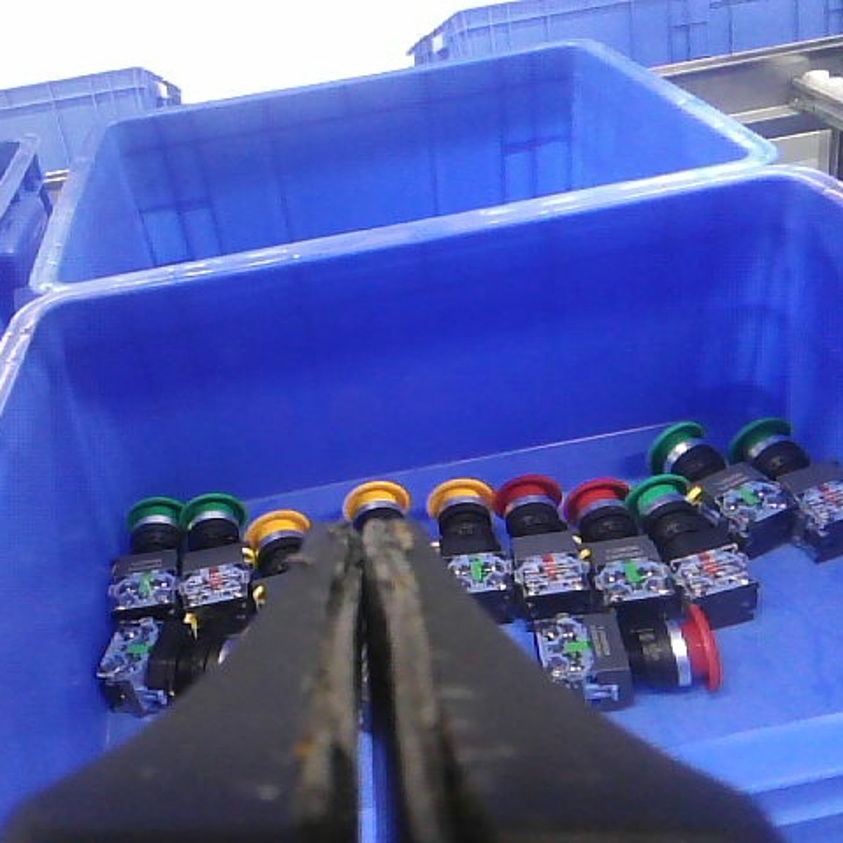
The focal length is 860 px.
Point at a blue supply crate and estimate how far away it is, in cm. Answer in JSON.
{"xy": [211, 180], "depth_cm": 73.5}
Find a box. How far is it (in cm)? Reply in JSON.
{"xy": [431, 352], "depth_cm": 49.4}
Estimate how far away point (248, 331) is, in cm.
47.0
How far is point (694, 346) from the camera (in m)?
0.518
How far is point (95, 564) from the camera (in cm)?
44.6
